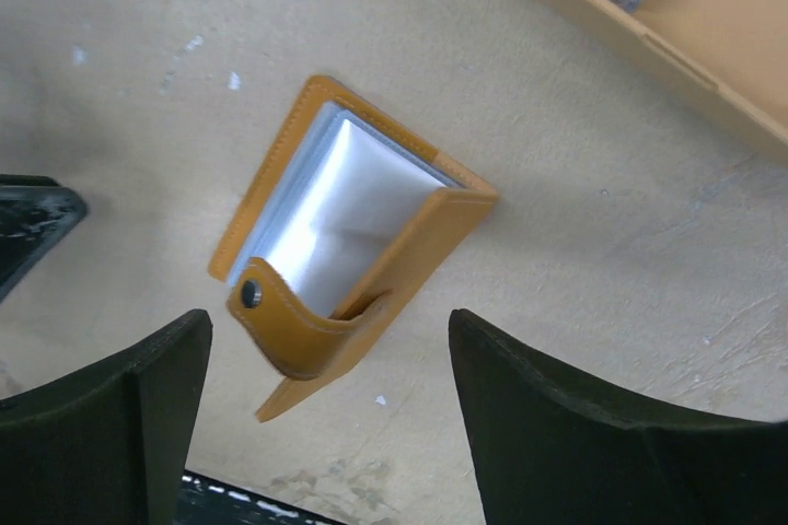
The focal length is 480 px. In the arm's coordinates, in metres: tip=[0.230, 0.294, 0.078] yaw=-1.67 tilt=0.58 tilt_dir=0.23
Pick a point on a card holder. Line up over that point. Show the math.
Card holder: at (361, 207)
Where the gripper would land: (328, 318)
Gap right in the image ~ -0.001 m
Gap up in the image ~ 0.021 m
Image right, in the arm's axes = (cos(yaw), sin(yaw)) = (cos(-1.67), sin(-1.67)) = (-0.099, -0.995)
Image up, in the arm's axes = (-sin(yaw), cos(yaw)) = (0.995, -0.099)
Move = gap right * image right + gap up * image up = -0.001 * (-0.099, -0.995) + 0.021 * (0.995, -0.099) = (0.021, -0.001) m
Goal = tip + move = (0.230, 0.294) + (0.021, -0.001) = (0.251, 0.293) m
Length of the move = sqrt(0.021**2 + (-0.001)**2) = 0.021 m
Lined up before moving (within 0.02 m)? 0.021 >= 0.02, so no
